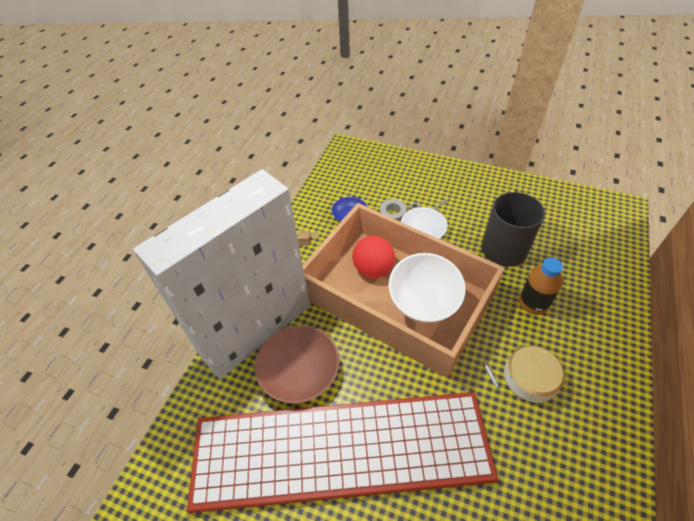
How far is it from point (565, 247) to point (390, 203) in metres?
0.357

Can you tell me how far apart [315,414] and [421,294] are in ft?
0.876

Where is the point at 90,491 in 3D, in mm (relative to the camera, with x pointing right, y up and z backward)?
(-852, -766, -1534)

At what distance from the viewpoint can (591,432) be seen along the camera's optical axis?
27.21 inches

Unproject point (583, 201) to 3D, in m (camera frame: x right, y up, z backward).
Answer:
(0.506, 0.127, -0.987)

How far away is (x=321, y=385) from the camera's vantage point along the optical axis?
29.10 inches

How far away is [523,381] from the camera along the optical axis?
70.8 cm

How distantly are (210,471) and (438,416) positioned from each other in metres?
0.343

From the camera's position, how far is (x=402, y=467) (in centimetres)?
65.5

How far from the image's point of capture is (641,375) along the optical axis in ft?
2.438

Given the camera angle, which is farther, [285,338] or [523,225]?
[523,225]

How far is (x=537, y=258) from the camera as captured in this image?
2.941 ft

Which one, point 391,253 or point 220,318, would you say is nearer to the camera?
point 220,318

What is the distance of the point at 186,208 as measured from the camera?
2.338 meters

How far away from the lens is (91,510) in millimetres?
1498

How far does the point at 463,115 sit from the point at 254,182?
2384mm

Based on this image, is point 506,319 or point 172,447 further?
point 506,319

